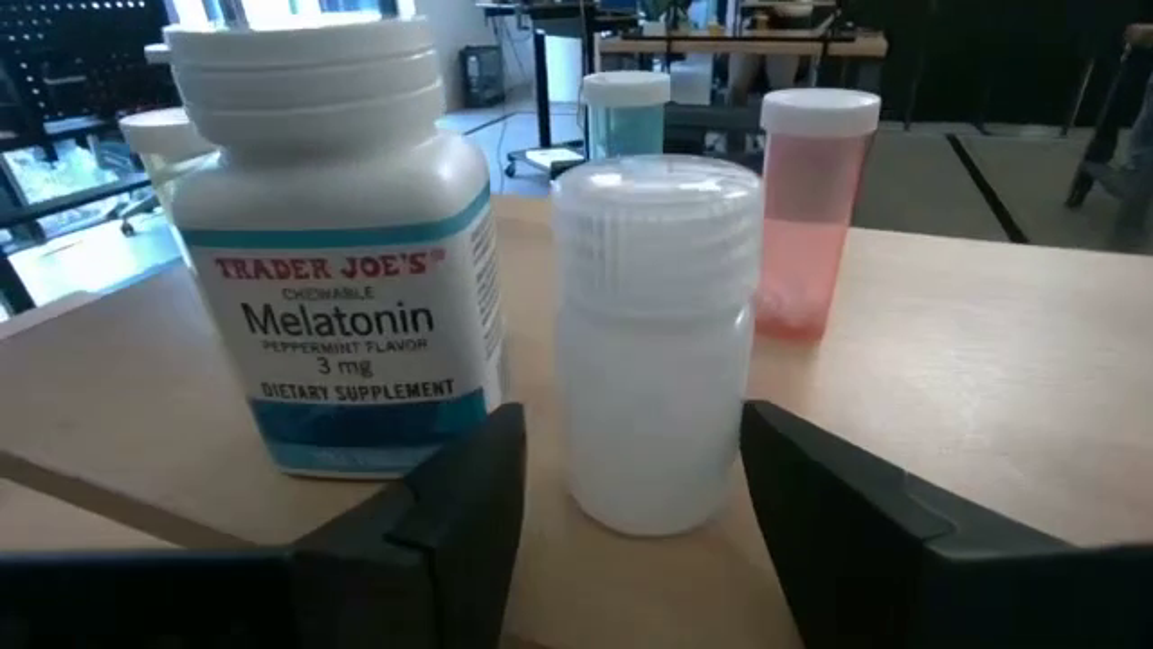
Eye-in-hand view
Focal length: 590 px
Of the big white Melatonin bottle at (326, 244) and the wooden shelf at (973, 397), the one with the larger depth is the wooden shelf.
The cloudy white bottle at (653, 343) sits 8.2 cm from the camera.
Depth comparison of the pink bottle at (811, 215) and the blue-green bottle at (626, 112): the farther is the blue-green bottle.
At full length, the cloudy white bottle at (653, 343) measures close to 6.4 cm.
